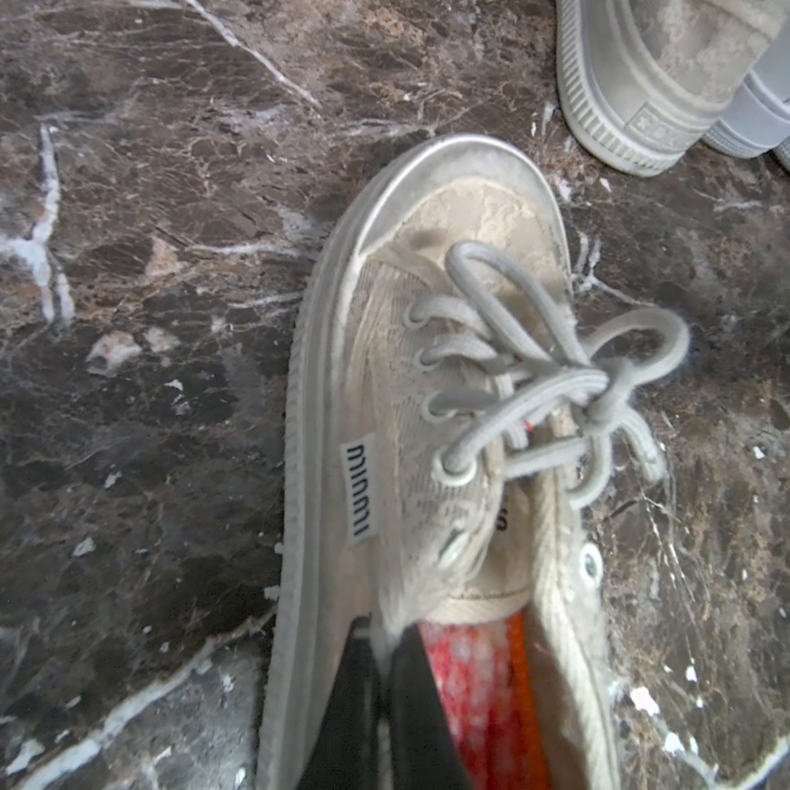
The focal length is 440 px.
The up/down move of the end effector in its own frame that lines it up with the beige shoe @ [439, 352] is 5cm up.
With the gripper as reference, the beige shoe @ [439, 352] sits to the right.
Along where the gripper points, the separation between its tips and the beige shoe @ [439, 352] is 4cm.
